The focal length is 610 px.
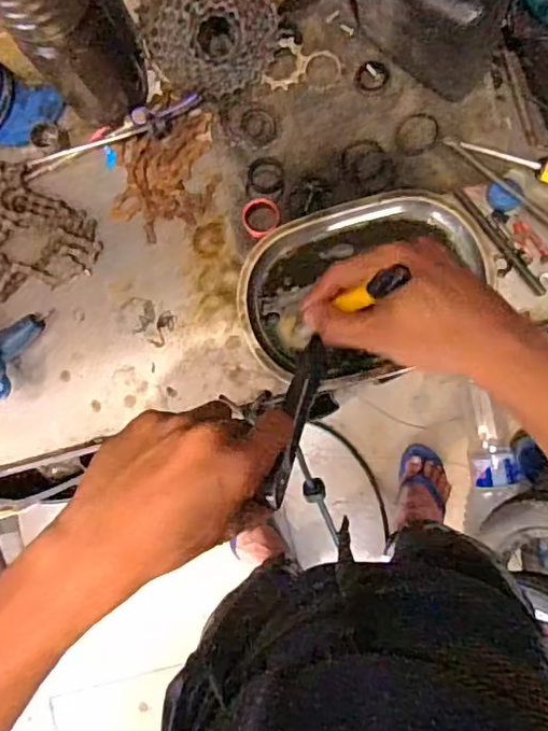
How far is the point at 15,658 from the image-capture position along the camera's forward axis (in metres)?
0.312

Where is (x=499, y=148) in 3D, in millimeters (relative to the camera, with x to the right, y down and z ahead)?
(210, -203, 548)

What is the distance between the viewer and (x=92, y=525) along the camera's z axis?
32.6cm

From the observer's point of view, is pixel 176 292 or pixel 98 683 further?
pixel 98 683

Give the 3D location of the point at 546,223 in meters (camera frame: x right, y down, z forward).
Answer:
(0.244, -0.128, 0.532)

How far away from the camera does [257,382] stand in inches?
21.83

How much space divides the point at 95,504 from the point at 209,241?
30.6 centimetres

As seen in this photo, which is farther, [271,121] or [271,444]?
[271,121]

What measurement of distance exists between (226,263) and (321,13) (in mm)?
264

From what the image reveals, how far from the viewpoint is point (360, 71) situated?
0.562m

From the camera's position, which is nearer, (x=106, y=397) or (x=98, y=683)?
(x=106, y=397)

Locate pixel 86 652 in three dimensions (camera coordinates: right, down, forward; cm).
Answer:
(-41.3, 63.0, 141.7)

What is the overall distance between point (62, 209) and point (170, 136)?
0.125 m

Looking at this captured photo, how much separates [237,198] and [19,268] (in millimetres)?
217

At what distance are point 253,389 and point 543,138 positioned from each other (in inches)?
13.89

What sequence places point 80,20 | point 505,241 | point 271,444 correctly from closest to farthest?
point 271,444 < point 80,20 < point 505,241

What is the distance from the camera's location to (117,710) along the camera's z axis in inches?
55.60

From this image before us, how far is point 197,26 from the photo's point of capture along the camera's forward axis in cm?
50.0

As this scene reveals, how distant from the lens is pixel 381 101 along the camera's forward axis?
1.827 feet

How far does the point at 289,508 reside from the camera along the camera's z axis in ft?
4.649

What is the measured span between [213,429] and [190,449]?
1.7 cm

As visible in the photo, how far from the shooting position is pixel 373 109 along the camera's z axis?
1.829 feet

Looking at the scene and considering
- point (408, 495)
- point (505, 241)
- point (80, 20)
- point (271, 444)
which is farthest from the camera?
point (408, 495)
